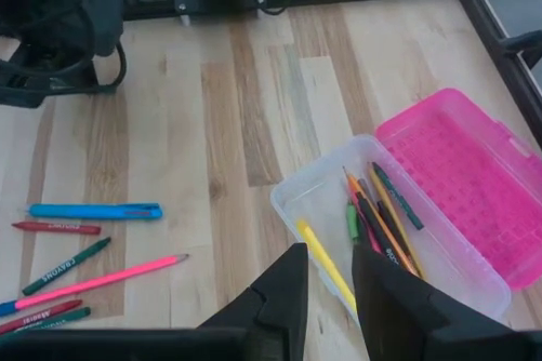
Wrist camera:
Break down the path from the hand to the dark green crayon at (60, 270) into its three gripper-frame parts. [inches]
9.5 inches left, 5.1 inches down and 7.7 inches forward
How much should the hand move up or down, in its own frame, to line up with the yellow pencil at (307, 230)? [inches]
4.0 inches down
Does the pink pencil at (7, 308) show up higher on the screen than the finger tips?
no
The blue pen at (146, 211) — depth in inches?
14.2 inches
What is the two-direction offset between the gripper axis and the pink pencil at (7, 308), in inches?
10.9 inches left and 6.0 inches down
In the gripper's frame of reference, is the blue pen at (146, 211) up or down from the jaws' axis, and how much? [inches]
3.4 inches down
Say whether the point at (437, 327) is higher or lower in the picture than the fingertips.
lower
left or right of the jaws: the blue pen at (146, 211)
left
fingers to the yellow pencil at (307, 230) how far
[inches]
9.7 inches
